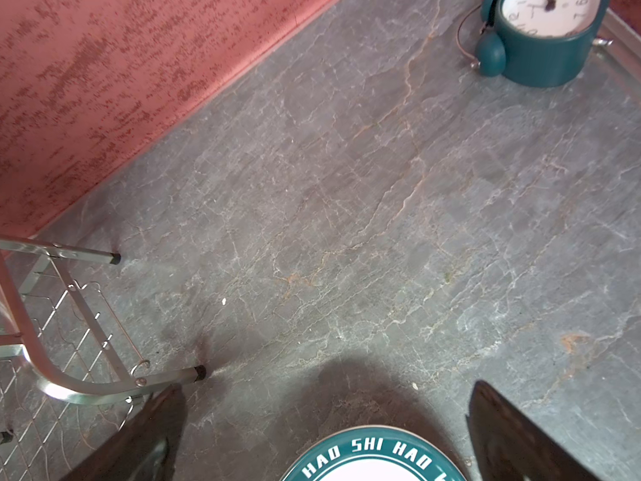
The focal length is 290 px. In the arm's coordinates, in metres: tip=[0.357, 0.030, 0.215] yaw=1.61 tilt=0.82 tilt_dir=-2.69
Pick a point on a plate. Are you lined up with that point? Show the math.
Plate: pixel (370, 473)
Spot straight below the gripper: (404, 350)
Gap right in the image ~ -0.031 m
Gap up in the image ~ -0.089 m
Image right, in the arm's axes = (cos(yaw), sin(yaw)) = (cos(1.61), sin(1.61)) = (-0.039, 0.999)
Image up, in the arm's axes = (-sin(yaw), cos(yaw)) = (-0.999, -0.039)
Move = gap right * image right + gap up * image up = -0.031 * (-0.039, 0.999) + (-0.089) * (-0.999, -0.039) = (0.090, -0.027) m
New position = tip + move = (0.357, 0.030) + (0.090, -0.027) = (0.447, 0.003) m
Distance to move = sqrt(0.090**2 + (-0.027)**2) = 0.094 m
Lined up (within 0.02 m)? 0.094 >= 0.02, so no
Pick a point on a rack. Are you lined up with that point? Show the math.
Rack: pixel (50, 378)
Spot straight below the gripper: (404, 350)
Gap right in the image ~ -0.255 m
Gap up in the image ~ -0.016 m
Image right, in the arm's axes = (cos(yaw), sin(yaw)) = (cos(1.61), sin(1.61)) = (-0.039, 0.999)
Image up, in the arm's axes = (-sin(yaw), cos(yaw)) = (-0.999, -0.039)
Move = gap right * image right + gap up * image up = -0.255 * (-0.039, 0.999) + (-0.016) * (-0.999, -0.039) = (0.026, -0.254) m
New position = tip + move = (0.357, 0.030) + (0.026, -0.254) = (0.383, -0.224) m
Distance to move = sqrt(0.026**2 + (-0.254)**2) = 0.255 m
Lined up (within 0.02 m)? 0.255 >= 0.02, so no
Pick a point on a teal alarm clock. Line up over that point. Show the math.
Teal alarm clock: pixel (540, 30)
Spot straight below the gripper: (404, 350)
Gap right in the image ~ 0.133 m
Gap up in the image ~ 0.234 m
Image right, in the arm's axes = (cos(yaw), sin(yaw)) = (cos(1.61), sin(1.61)) = (-0.039, 0.999)
Image up, in the arm's axes = (-sin(yaw), cos(yaw)) = (-0.999, -0.039)
Move = gap right * image right + gap up * image up = 0.133 * (-0.039, 0.999) + 0.234 * (-0.999, -0.039) = (-0.239, 0.124) m
New position = tip + move = (0.357, 0.030) + (-0.239, 0.124) = (0.118, 0.154) m
Distance to move = sqrt((-0.239)**2 + 0.124**2) = 0.269 m
Lined up to begin with (within 0.02 m)? 0.269 >= 0.02, so no
